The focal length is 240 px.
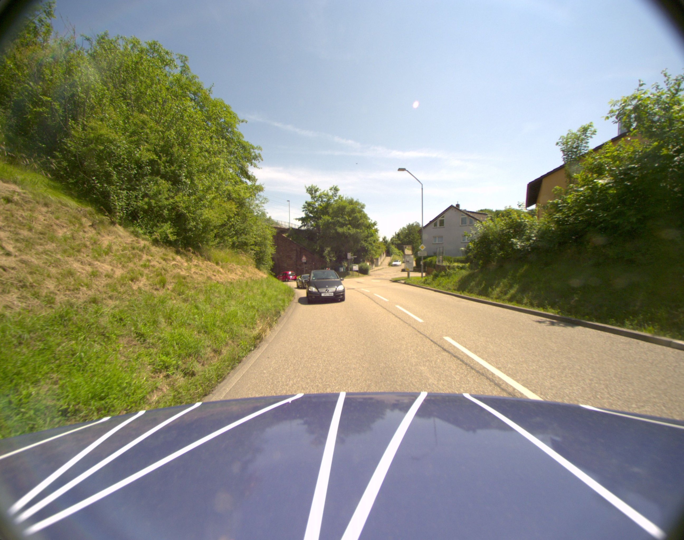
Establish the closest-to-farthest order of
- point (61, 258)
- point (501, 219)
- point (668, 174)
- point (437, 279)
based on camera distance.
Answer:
point (61, 258)
point (668, 174)
point (501, 219)
point (437, 279)

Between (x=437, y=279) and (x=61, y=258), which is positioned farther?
(x=437, y=279)

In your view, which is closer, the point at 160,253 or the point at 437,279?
the point at 160,253

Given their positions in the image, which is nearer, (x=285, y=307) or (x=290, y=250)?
(x=285, y=307)

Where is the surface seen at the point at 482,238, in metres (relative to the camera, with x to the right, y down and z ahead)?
(7.75, -1.91, 13.35)

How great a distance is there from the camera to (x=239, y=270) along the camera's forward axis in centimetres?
1165

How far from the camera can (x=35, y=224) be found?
4547mm

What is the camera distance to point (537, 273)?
9.49 metres

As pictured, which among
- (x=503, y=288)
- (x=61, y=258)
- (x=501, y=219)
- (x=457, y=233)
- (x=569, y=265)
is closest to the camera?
(x=61, y=258)

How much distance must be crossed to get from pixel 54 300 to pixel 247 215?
1284cm

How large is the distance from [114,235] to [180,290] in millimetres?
2228

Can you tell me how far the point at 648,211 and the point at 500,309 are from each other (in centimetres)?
451

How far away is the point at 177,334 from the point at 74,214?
4294 millimetres

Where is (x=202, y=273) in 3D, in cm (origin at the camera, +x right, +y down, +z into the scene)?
(-438, 3, 745)

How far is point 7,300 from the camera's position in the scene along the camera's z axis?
113 inches

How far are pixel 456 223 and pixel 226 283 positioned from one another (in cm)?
4106

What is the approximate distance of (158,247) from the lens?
6.93 m

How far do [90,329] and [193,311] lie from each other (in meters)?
1.83

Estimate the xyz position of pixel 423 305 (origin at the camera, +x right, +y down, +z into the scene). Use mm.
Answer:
(3252, 1335, 9752)

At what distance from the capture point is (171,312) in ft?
15.1

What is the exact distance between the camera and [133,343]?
3291mm

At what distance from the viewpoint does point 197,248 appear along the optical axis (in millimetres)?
7978

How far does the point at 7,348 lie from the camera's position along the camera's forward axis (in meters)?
2.33
